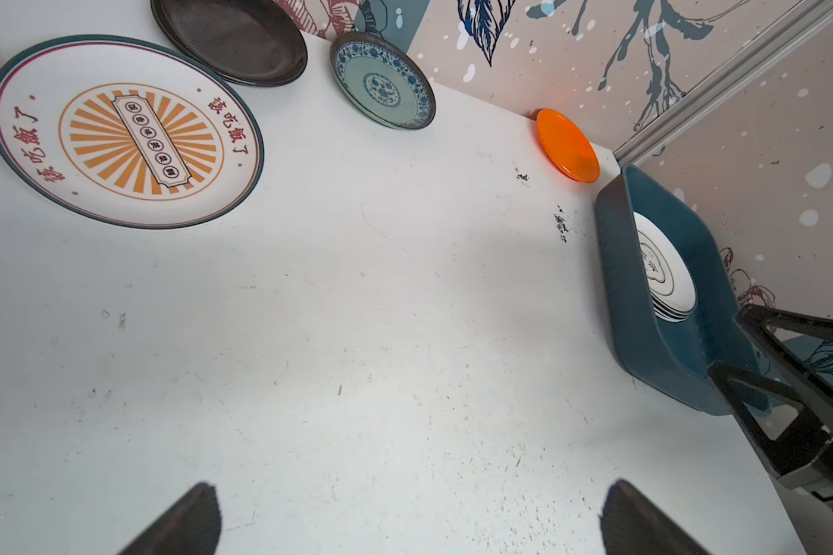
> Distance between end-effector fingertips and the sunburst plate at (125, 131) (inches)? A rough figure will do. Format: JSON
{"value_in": 14}
